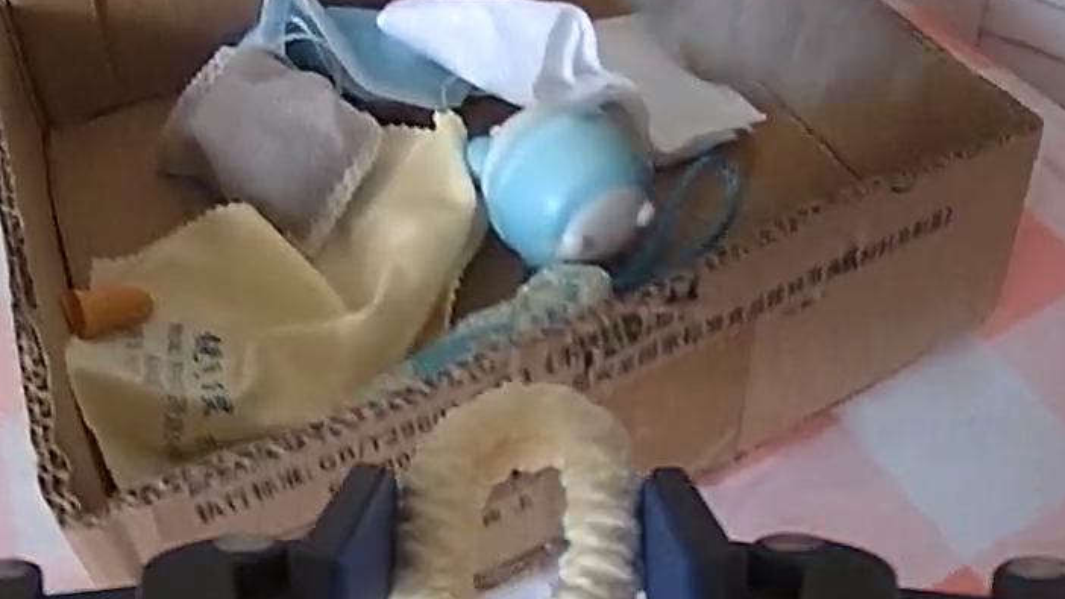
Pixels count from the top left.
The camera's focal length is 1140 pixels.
To reach the cream scrunchie, the cardboard box at pixel <876, 228> would have to move horizontally in the image, toward the left.
The cream scrunchie is the target; the vertical direction the grey pouch needs to travel in the image is down.
If the cardboard box at pixel <876, 228> were picked up and set down at the grey pouch, it would have traveled across the image to the left.
In image terms, the vertical direction the cardboard box at pixel <876, 228> must move to reach the cream scrunchie is down.
Pushing the cardboard box at pixel <876, 228> to the cream scrunchie moves it, in depth from the camera, closer
Relative to the grey pouch, the cream scrunchie in camera depth is closer.
